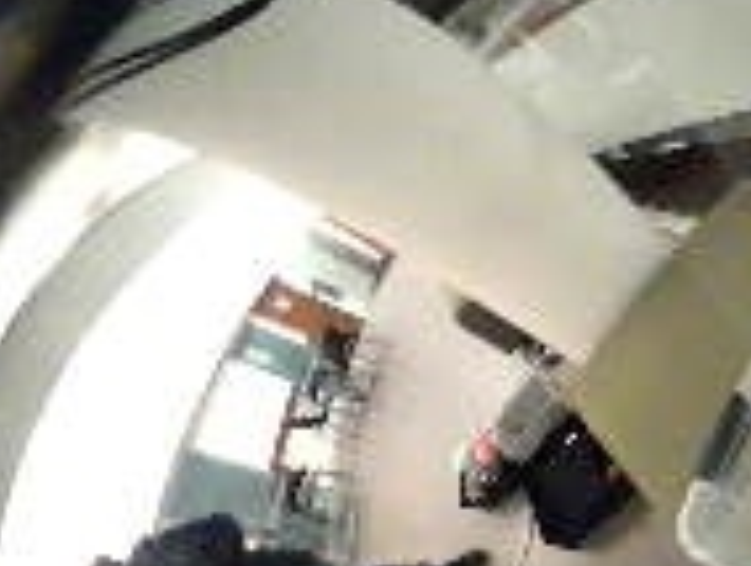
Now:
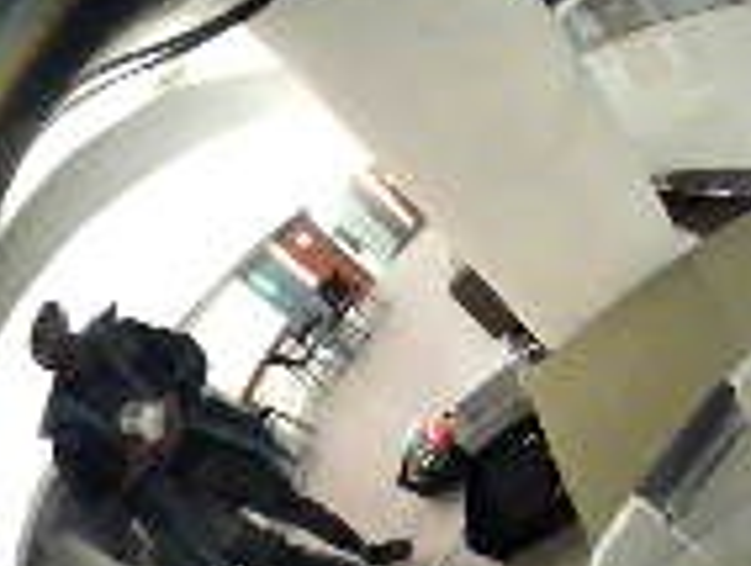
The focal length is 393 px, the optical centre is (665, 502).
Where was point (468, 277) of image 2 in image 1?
[470, 310]
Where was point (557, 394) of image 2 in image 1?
[594, 399]
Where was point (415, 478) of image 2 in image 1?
[474, 496]
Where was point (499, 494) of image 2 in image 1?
[559, 491]
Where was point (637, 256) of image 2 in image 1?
[627, 266]
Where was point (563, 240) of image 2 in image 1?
[561, 265]
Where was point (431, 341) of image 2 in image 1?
[442, 365]
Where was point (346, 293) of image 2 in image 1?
[344, 343]
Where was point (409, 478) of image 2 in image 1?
[469, 497]
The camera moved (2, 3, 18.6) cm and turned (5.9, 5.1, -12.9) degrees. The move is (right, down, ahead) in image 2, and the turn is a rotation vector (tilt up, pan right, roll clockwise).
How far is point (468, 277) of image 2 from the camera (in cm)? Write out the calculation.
In image 1: (470, 310)
Lens distortion: too large to triangulate
Estimated depth: about 169.4 cm
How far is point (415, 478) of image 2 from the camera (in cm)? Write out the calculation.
In image 1: (474, 496)
Lens distortion: too large to triangulate
Estimated depth: about 157.2 cm
